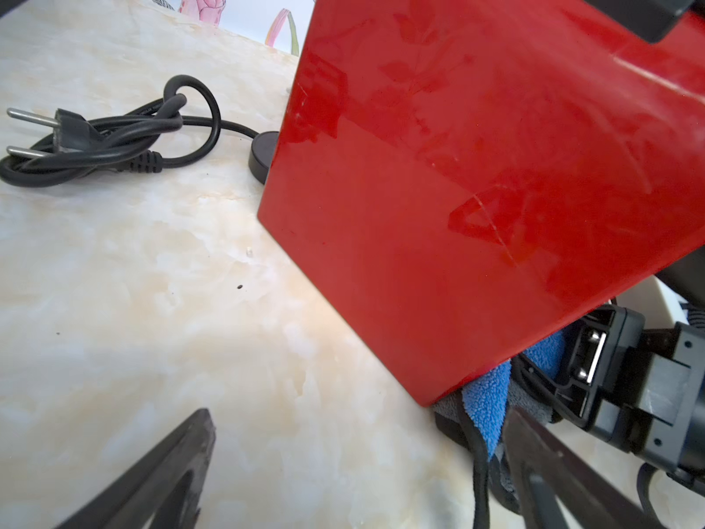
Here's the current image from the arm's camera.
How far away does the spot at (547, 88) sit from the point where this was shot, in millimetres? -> 96 mm
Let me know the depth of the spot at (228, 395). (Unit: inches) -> 6.3 in
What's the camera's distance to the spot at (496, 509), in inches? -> 7.0 in
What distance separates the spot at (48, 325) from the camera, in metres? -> 0.149 m
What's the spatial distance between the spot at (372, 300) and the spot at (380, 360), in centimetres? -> 4.4 cm
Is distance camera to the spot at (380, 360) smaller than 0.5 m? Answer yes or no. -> yes
